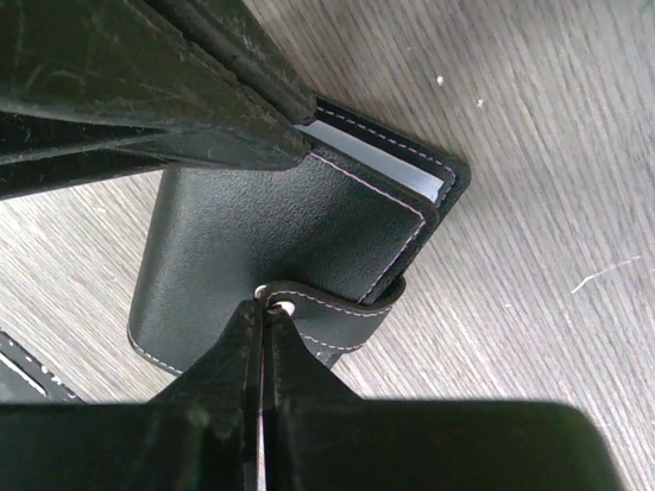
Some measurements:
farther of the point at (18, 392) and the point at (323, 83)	the point at (18, 392)
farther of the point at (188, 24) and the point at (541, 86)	the point at (541, 86)
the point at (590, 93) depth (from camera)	126 mm
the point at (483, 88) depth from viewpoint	129 mm
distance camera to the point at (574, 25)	117 mm
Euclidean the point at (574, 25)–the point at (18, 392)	299 mm
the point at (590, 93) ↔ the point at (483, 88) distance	24 mm
